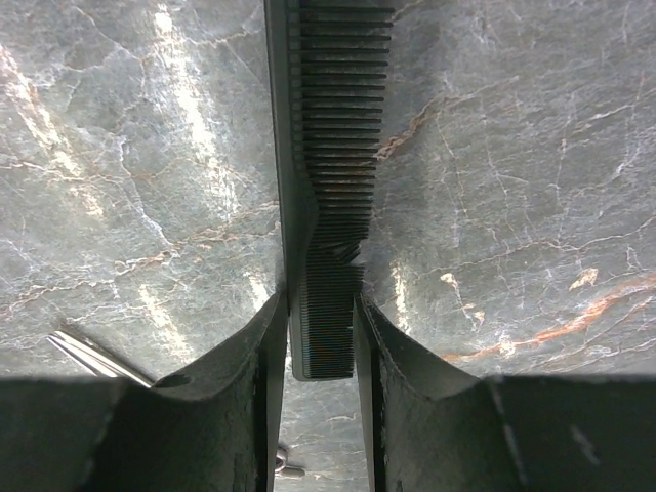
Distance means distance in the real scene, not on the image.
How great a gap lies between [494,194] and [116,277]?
13.3cm

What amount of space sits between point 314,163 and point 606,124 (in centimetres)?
7.8

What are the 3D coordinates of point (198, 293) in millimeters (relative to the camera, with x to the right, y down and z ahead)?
(-48, 18, 151)

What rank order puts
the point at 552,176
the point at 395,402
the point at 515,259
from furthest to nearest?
the point at 515,259 → the point at 552,176 → the point at 395,402

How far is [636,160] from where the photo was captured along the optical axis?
11.1 cm

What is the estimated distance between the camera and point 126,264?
0.469ft

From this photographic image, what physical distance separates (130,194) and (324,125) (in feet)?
0.213

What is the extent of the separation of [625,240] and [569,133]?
4.9 centimetres

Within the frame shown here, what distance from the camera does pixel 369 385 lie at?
9.8 cm

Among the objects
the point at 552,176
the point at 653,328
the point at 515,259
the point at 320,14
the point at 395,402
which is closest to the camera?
the point at 395,402

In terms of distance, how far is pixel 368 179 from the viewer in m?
0.115

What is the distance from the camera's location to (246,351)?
92 millimetres

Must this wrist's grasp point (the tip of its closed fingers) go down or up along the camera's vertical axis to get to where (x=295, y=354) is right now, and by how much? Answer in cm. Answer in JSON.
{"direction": "down", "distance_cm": 2.3}

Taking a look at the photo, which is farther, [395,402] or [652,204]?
[652,204]

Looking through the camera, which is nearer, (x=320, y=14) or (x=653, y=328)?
(x=320, y=14)

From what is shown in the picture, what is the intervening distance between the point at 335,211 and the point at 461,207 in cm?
3.9

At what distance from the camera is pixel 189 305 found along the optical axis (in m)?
0.156

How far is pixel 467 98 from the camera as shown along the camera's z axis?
10.2 centimetres

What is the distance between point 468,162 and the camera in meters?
0.113

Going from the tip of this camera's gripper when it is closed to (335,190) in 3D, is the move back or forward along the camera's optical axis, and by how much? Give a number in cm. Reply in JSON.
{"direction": "back", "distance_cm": 3.3}

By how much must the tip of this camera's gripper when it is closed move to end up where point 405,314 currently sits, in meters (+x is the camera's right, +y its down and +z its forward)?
(0.033, 0.005, 0.006)

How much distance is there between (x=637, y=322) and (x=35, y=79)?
216mm

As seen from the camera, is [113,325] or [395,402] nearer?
[395,402]

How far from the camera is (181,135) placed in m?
0.111

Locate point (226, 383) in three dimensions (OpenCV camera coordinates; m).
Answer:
(-0.018, 0.024, 0.071)

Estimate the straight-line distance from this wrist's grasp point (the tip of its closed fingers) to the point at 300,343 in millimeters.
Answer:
23

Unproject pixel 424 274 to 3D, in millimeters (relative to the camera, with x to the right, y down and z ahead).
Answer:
(35, 10, 141)
